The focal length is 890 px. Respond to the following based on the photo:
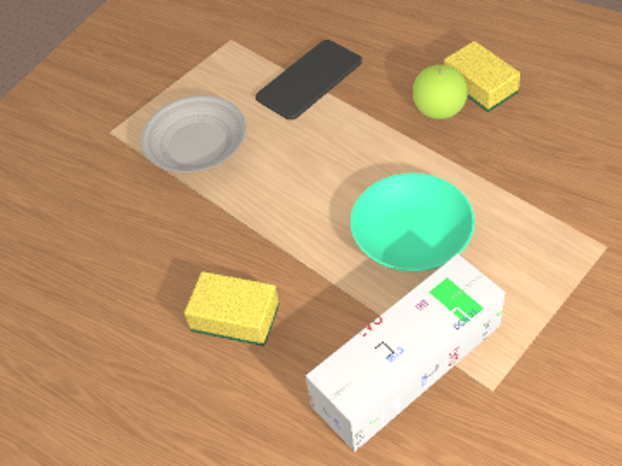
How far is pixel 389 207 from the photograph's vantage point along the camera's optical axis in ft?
3.622

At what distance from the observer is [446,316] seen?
93.0cm

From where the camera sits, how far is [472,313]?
0.930 meters

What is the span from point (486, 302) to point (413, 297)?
76 mm

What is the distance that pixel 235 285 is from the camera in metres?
1.017

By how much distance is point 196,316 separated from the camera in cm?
100.0

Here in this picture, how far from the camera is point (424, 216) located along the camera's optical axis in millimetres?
1095

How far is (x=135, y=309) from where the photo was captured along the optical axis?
1058 mm

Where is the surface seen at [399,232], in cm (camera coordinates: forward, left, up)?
(108.4, -10.9, 0.1)

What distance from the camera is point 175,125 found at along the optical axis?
1224mm

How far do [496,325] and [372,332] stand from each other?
0.509 feet

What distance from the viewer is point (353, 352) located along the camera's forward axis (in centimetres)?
91.4

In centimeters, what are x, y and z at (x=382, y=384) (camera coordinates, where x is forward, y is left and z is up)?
(89.0, -7.2, -15.0)

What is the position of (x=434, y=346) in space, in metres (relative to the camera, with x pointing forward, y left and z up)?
(0.910, -0.126, -0.115)
